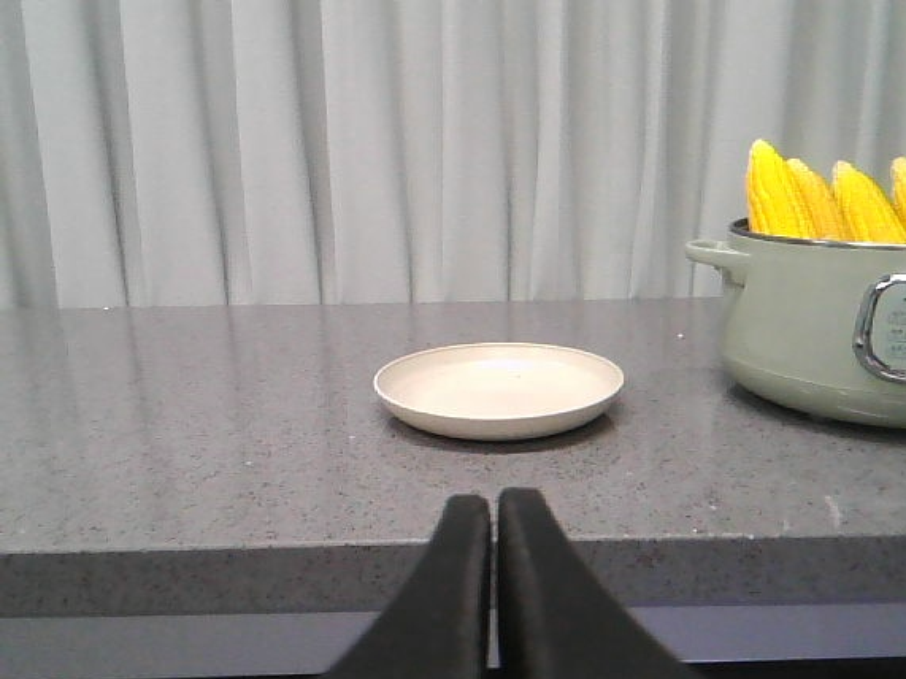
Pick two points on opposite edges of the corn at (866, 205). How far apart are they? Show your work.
Real span ~ 3.6 cm
Opposite edges: (845, 216), (885, 196)
Apparent span = sqrt((885 - 845)**2 + (216 - 196)**2) = 45 px
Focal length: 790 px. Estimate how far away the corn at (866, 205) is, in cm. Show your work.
Depth = focal length * real span / apparent span = 790 * 3.6 / 45 = 63.2 cm
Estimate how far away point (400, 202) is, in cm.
101.3
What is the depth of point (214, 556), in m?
0.423
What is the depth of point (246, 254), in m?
1.035
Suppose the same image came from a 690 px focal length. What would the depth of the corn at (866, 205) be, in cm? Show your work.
Depth = focal length * real span / apparent span = 690 * 3.6 / 45 = 55.2 cm
